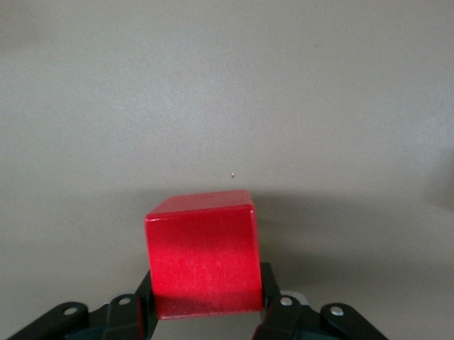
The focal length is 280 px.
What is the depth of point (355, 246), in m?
0.243
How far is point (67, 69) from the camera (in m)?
0.223
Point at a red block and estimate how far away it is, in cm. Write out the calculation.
Pixel: (202, 241)
Endpoints: (149, 260), (257, 249)
Size in pixels = sqrt((257 - 149)^2 + (260 - 249)^2) = 109 px
True size: about 4.9 cm
Depth = focal length * true size / size in pixels = 280 * 4.9 / 109 = 12.6 cm
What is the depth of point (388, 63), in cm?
23.2
